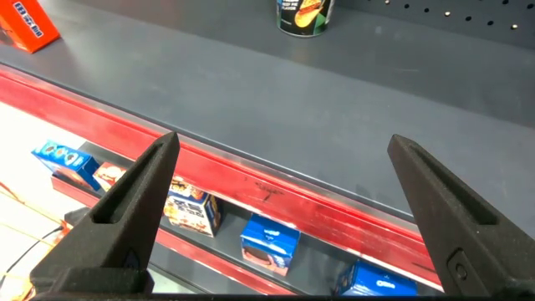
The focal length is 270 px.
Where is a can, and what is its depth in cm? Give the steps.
Pixel: (303, 15)
Edge pixels: (277, 18), (329, 18)
Size in the image = 329 - 277 = 52 px
True size ≈ 6.2 cm
Distance = focal length * true size / size in the image = 270 * 6.2 / 52 = 32.2 cm
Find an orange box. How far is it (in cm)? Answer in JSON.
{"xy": [28, 30], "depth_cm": 29.4}
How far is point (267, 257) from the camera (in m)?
0.476
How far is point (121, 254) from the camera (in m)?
0.069
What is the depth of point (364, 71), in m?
0.282
